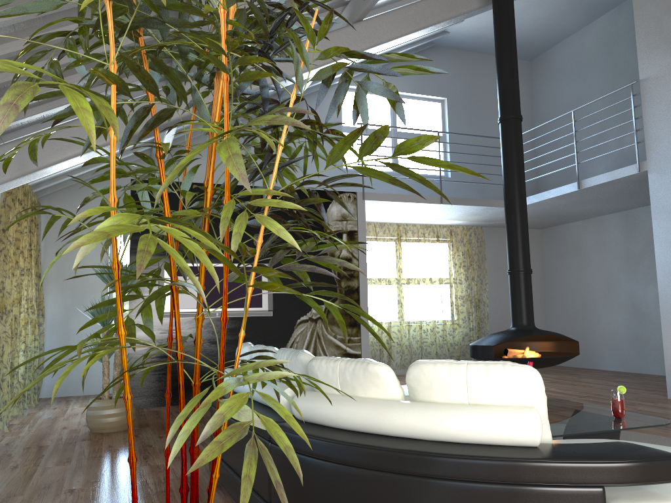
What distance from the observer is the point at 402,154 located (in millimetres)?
1092

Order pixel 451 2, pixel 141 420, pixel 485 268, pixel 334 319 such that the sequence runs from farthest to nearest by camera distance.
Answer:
pixel 485 268 > pixel 334 319 > pixel 451 2 > pixel 141 420

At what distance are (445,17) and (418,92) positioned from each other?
143 inches

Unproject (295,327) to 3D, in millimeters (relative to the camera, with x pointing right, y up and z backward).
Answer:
(-492, -948, -7218)

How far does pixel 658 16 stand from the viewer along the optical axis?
251 inches

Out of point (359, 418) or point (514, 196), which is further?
point (514, 196)

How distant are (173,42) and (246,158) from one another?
0.42 m

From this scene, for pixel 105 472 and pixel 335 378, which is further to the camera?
pixel 105 472

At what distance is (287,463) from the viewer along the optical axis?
7.55 feet

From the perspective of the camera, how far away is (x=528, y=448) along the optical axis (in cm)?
184

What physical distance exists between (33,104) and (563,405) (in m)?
4.93

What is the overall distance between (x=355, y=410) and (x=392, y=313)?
12.4 meters

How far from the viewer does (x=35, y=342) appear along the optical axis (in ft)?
57.1

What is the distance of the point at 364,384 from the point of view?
2193 millimetres

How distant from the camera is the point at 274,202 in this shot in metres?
1.19

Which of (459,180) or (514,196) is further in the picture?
(459,180)

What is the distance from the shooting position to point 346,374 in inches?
88.7

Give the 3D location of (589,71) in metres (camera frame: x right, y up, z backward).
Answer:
(4.29, 3.04, -9.82)

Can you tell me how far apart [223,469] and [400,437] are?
1.49 m

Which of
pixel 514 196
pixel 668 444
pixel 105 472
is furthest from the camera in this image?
pixel 514 196

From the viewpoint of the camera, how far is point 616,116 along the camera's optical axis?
9265 millimetres

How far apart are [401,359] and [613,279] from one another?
503cm

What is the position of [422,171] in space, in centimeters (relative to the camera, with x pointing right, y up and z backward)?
(153, 140, -1023)
